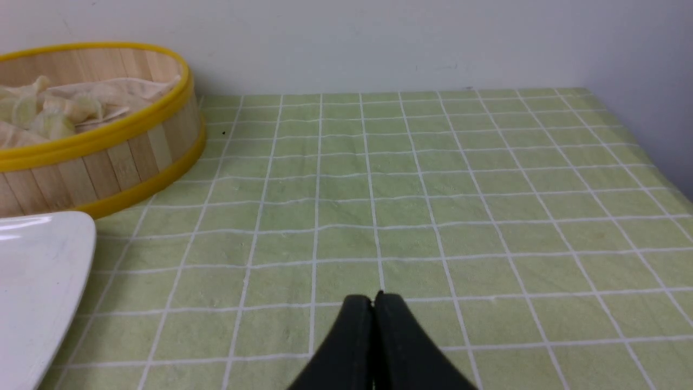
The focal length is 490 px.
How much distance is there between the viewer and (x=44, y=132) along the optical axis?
427 millimetres

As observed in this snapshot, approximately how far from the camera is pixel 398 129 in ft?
1.70

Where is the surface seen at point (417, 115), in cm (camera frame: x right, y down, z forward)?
(6.7, -9.9, 54.4)

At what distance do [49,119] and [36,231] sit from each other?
0.13m

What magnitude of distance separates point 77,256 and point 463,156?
1.086 feet

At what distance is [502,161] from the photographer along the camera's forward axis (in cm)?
46.2

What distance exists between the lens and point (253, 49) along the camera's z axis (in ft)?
1.87

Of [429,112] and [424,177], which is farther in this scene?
[429,112]

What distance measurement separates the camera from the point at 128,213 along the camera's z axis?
405 mm

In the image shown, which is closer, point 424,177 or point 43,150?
point 43,150

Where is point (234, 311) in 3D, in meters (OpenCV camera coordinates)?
(-0.079, 0.069, 0.316)

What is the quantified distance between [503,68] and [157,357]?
487 millimetres

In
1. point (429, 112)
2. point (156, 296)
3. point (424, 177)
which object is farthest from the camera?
point (429, 112)

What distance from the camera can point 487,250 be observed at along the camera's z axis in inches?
14.10

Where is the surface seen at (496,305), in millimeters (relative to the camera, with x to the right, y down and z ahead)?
(89, 65, 316)

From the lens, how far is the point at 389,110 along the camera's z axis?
55.6 cm

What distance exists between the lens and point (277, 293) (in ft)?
1.07

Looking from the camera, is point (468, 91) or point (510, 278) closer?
point (510, 278)

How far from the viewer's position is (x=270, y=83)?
595 mm

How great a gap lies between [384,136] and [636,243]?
9.72 inches

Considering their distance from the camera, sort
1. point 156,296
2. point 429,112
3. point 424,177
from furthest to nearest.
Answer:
point 429,112
point 424,177
point 156,296

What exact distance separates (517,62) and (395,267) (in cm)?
35.8

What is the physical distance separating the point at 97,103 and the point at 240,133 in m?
0.14
